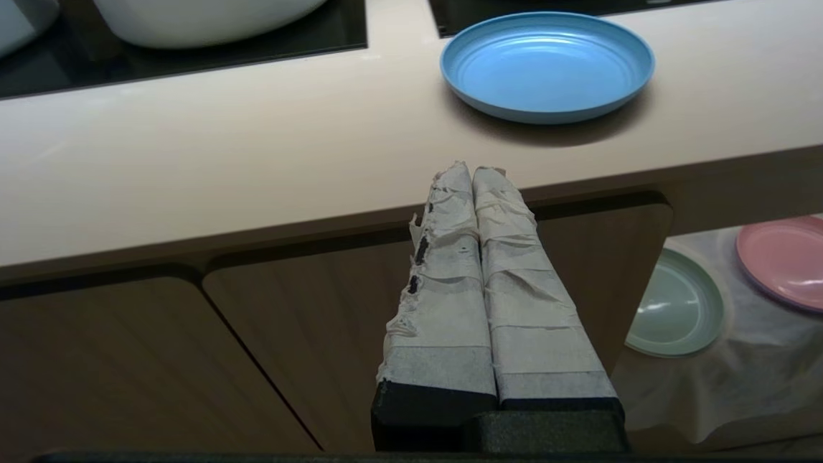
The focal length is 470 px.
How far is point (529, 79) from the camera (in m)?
0.451
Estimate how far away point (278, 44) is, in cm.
57.3
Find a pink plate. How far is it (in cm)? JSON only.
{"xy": [809, 263], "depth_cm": 76.1}
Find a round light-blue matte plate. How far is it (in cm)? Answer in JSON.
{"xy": [538, 67], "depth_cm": 46.5}
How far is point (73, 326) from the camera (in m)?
0.404
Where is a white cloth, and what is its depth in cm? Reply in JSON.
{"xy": [791, 359], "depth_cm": 69.6}
